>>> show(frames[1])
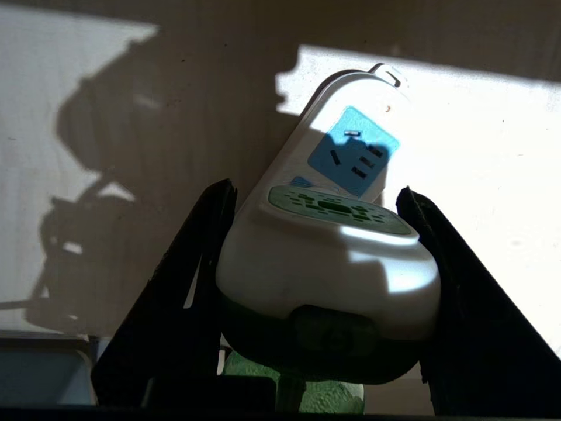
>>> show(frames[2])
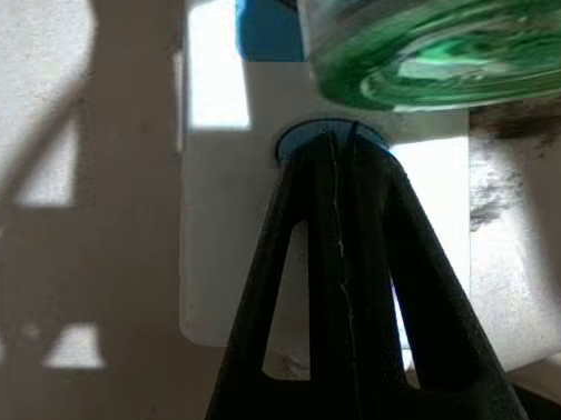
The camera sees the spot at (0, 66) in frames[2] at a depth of 158 mm.
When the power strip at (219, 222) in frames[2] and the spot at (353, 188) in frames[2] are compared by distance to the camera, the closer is the spot at (353, 188) in frames[2].
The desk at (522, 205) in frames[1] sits 229 mm from the camera.
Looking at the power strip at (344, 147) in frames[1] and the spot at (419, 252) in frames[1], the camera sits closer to the spot at (419, 252) in frames[1].
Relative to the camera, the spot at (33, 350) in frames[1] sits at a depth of 1192 mm.
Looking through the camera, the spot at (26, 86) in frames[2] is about 158 mm away.
